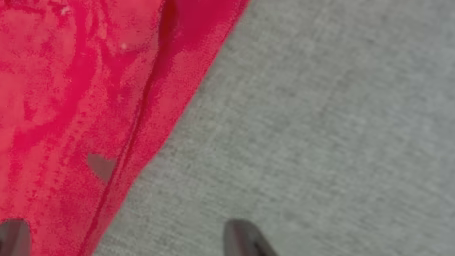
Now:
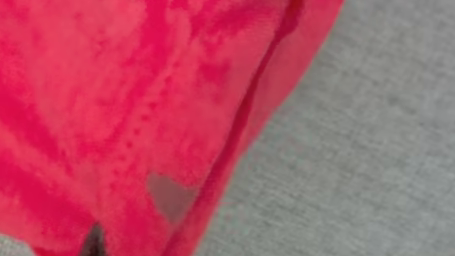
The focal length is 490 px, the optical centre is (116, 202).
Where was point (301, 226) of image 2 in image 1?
out of view
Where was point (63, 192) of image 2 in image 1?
out of view
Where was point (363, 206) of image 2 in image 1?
out of view
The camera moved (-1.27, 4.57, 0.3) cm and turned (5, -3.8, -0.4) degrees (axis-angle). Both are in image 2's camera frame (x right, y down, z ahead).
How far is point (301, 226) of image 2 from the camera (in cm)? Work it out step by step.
Match in image 1: out of view, so can't triangulate
Estimated depth ≈ 14.1 cm
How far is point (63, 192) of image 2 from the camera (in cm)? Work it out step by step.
Match in image 1: out of view, so can't triangulate
Estimated depth ≈ 13.6 cm
